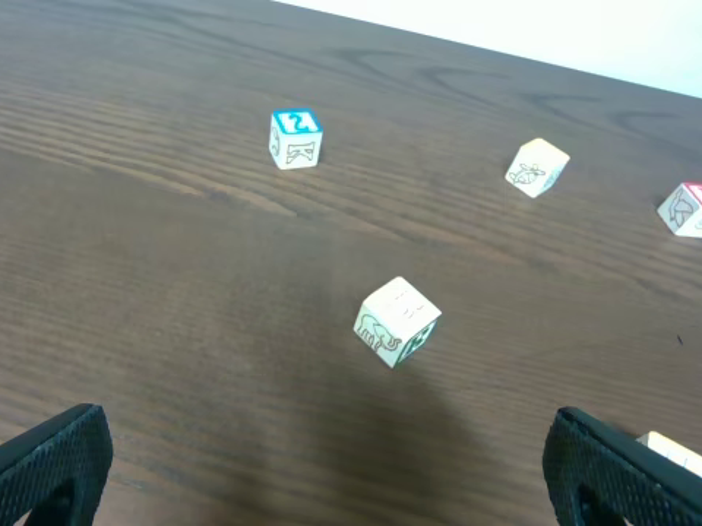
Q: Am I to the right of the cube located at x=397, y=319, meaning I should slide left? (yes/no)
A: No
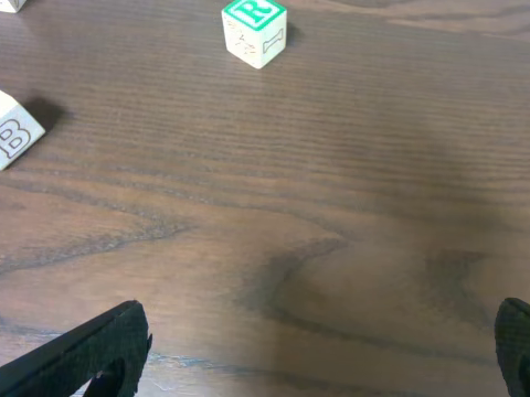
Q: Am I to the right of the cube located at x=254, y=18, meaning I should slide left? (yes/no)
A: Yes
